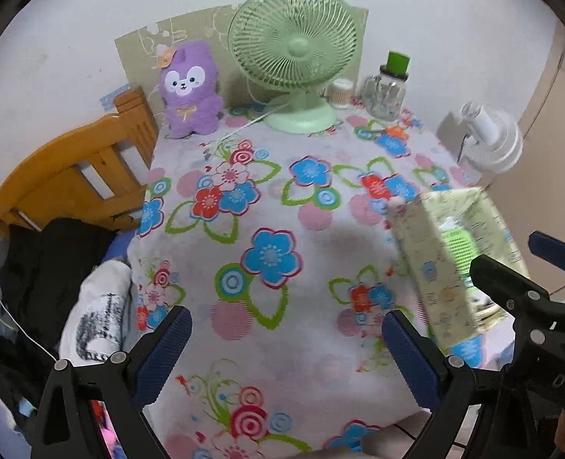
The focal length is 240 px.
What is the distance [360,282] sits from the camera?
31.3 centimetres

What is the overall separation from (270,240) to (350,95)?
0.448m

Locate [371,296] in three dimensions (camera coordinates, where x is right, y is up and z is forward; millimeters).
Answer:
(123, -92, 302)

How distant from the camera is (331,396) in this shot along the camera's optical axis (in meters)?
0.234

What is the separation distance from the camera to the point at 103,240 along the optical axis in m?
0.654

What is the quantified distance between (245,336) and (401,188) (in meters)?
0.371

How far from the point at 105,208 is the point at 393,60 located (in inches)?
37.68

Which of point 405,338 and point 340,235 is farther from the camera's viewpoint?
point 340,235

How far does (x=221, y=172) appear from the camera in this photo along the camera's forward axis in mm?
428

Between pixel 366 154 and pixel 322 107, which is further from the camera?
pixel 322 107

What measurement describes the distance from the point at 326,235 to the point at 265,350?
189mm

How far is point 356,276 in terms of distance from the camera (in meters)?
0.317

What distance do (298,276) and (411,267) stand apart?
0.563 feet

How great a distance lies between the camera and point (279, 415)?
0.222 metres

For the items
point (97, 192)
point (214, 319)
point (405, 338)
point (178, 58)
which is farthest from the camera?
point (97, 192)

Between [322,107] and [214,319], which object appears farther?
[322,107]

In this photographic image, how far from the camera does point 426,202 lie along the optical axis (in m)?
0.264

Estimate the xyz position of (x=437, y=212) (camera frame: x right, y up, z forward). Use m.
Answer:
(0.237, 0.030, 0.303)

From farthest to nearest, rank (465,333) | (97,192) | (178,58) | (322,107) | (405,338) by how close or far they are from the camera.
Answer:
(97,192) > (322,107) > (178,58) > (465,333) > (405,338)

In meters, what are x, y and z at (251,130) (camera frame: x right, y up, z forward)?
(-0.070, 0.222, 0.495)

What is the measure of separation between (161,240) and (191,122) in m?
0.275

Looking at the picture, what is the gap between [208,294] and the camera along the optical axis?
1.008 ft

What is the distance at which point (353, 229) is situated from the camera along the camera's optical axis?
0.358m
